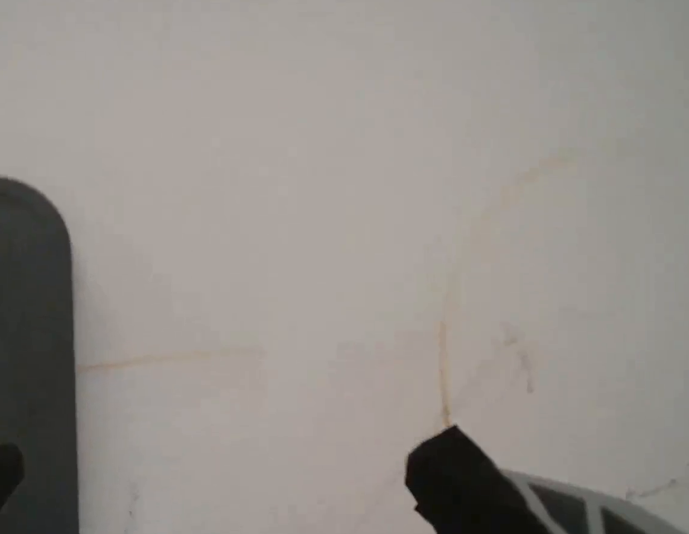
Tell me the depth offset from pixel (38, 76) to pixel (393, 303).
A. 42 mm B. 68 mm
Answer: A
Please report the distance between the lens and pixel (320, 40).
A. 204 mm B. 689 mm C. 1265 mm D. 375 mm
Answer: A
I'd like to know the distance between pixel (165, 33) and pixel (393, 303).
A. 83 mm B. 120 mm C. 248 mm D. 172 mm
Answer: B
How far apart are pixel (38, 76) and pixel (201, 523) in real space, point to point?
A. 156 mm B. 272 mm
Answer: A
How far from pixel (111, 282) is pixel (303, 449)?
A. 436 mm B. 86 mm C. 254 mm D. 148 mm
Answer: B
